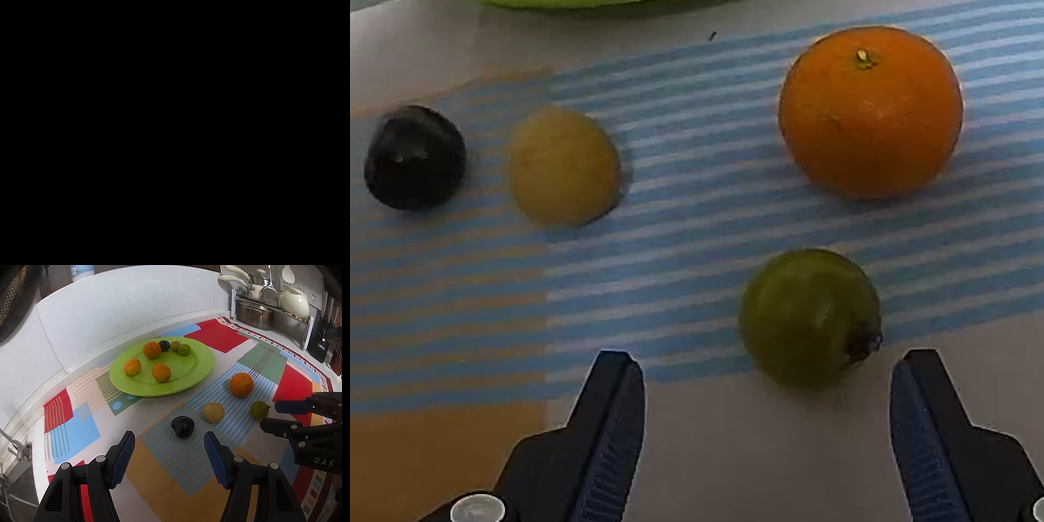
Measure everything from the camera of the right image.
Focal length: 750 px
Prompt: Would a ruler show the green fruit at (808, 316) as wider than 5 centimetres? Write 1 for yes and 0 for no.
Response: 0

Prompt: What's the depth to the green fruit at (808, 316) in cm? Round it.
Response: 14

